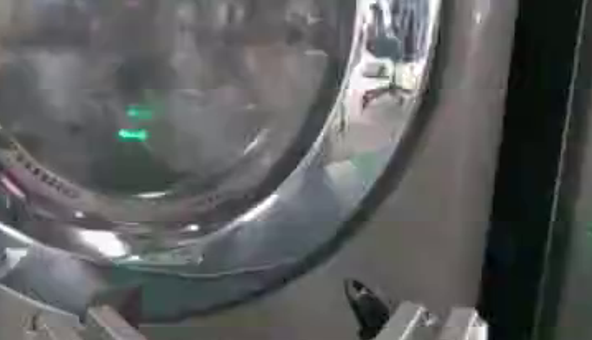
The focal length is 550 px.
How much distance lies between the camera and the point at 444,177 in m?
0.467

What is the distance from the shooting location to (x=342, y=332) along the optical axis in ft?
1.649

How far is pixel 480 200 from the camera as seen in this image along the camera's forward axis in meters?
0.474

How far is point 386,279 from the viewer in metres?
0.487

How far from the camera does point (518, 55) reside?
46.0 cm

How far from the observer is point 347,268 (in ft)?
1.608

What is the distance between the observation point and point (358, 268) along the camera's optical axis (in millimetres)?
489

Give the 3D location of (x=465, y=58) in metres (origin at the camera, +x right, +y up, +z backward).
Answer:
(0.131, 0.088, -0.449)

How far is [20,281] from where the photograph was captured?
1.579 ft

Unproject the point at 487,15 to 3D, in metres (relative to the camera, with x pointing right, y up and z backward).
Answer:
(0.145, 0.118, -0.440)

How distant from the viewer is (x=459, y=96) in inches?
17.92

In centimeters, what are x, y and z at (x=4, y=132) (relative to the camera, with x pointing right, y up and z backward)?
(-29.6, 3.7, -51.9)

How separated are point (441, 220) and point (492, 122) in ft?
0.290
